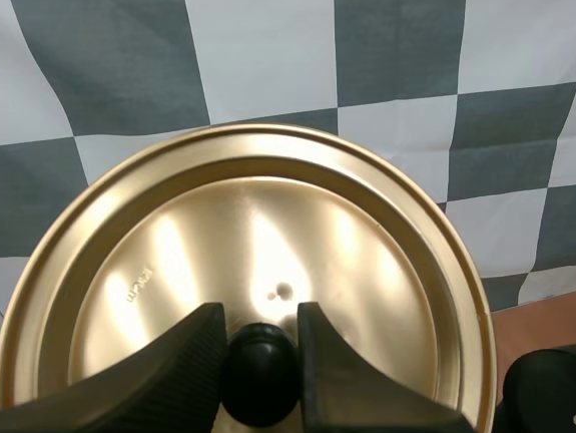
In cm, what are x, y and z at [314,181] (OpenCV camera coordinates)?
(1.1, -1.4, 16.1)

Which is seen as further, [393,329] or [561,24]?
[561,24]

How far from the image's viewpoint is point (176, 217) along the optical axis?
0.514ft

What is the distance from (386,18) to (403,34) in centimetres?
2.8

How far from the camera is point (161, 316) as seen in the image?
0.482ft

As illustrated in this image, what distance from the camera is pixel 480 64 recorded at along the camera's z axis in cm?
46.7

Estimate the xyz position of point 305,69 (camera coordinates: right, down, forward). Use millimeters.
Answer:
(20, -171, 454)

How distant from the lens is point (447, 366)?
5.81 inches

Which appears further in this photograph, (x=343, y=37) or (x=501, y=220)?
(x=501, y=220)

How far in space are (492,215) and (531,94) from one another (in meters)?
0.18

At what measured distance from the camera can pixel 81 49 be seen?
0.41 metres

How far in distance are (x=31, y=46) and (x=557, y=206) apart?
2.319ft

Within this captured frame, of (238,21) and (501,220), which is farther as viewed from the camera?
(501,220)

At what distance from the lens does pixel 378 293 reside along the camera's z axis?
155 mm

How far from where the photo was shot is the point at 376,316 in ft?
0.50

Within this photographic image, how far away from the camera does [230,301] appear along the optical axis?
0.15 metres

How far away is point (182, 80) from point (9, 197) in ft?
0.81

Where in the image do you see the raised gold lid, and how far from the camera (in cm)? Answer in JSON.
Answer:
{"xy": [377, 271], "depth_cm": 15.7}
